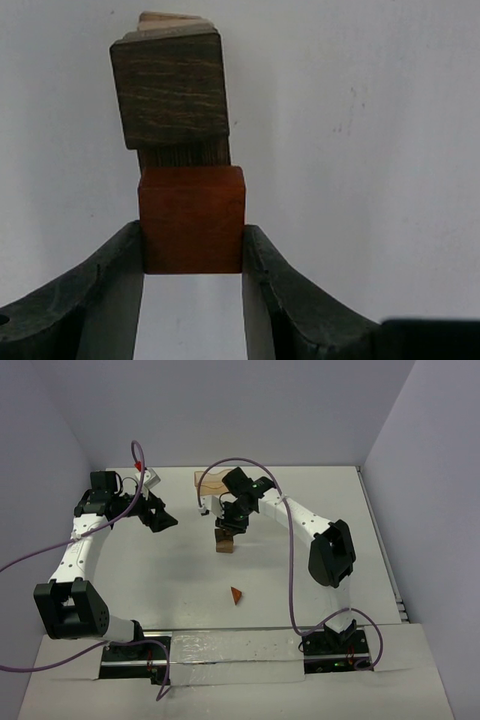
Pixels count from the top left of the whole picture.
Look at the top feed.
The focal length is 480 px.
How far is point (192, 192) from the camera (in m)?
0.133
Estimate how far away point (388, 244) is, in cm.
29.8
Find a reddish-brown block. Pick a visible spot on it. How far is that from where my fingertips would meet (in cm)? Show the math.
Where the fingertips would meet: at (193, 233), depth ≈ 14.9 cm
Reddish-brown block: at (191, 219), depth ≈ 13.6 cm
Ahead = object depth - fingertip depth = 13.6 - 14.9 = -1.3 cm
Right of the fingertips ≈ 0.0 cm
Down from the fingertips ≈ -0.5 cm
Distance = √(ahead² + right² + down²) = √((-1.3)² + 0.0² + (-0.5)²) = 1.4 cm
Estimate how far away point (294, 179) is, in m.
0.276
